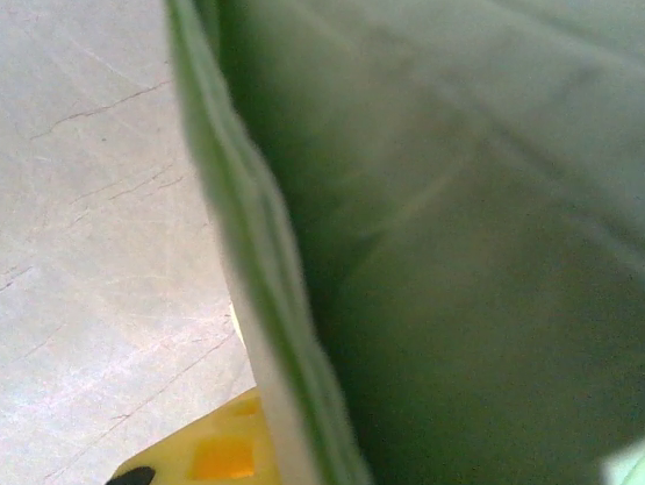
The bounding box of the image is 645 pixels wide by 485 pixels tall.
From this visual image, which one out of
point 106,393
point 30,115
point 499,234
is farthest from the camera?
point 499,234

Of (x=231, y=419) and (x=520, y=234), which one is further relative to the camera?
(x=520, y=234)

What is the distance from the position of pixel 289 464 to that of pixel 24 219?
139 millimetres

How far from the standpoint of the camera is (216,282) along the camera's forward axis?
21.1 cm

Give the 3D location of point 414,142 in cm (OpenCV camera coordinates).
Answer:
(4.4, -4.8, 22.2)

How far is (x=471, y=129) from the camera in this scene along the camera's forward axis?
22.6 cm

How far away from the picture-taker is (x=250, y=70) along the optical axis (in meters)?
0.199

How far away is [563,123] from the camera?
0.755ft

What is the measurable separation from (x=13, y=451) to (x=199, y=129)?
146mm

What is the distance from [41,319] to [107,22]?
11.0 centimetres

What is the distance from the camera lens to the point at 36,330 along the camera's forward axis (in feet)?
0.537

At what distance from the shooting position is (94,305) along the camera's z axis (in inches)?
6.93

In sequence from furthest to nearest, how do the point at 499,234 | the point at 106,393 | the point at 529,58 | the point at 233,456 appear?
1. the point at 529,58
2. the point at 499,234
3. the point at 106,393
4. the point at 233,456

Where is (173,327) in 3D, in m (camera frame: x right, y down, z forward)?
(-0.067, 0.038, 0.202)

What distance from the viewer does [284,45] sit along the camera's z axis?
20.4 cm

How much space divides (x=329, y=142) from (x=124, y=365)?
135mm

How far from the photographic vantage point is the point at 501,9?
23.5 centimetres

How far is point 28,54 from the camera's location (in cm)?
14.1

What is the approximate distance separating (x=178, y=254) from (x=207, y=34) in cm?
9.1

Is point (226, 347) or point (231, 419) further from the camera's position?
point (226, 347)

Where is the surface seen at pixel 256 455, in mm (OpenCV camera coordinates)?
(-10, 32, 67)

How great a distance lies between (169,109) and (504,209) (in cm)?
15.5

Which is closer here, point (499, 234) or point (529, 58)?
point (499, 234)
